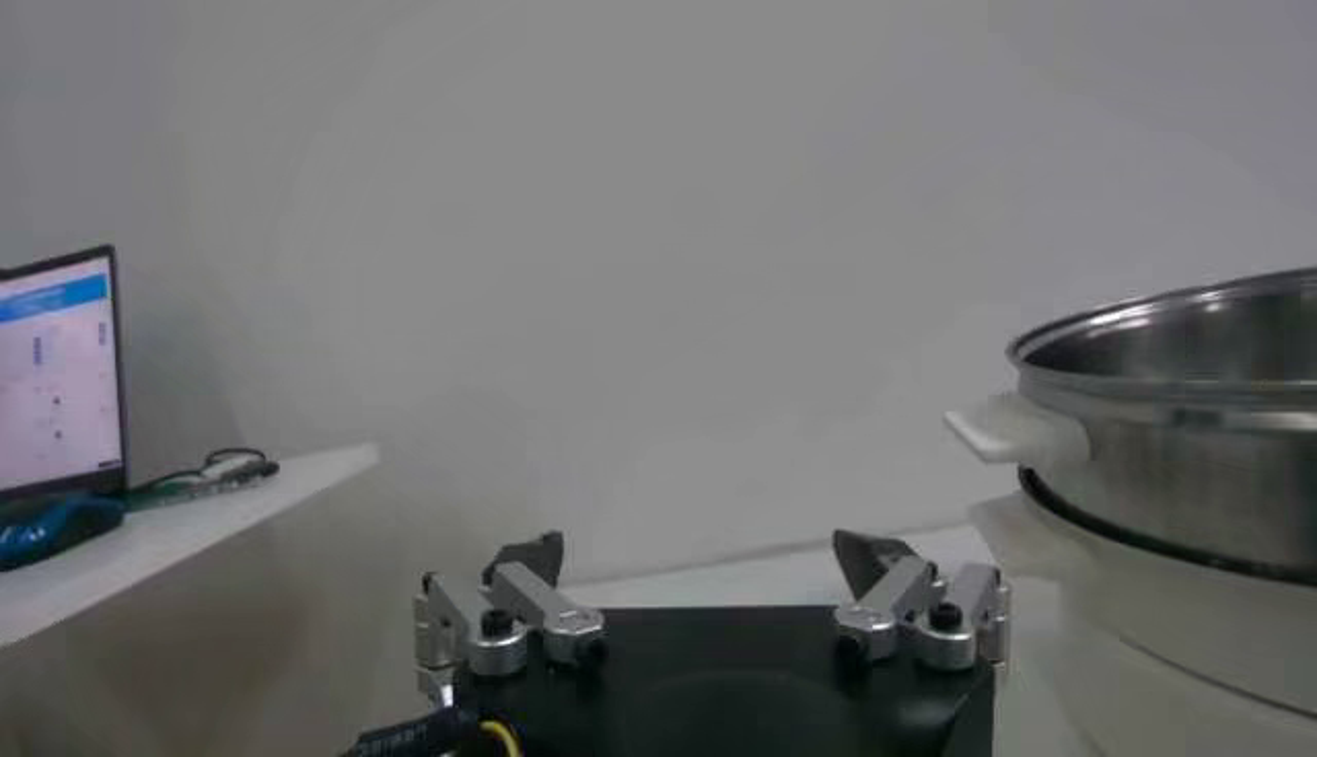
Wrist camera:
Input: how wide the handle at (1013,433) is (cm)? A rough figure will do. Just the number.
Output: 6
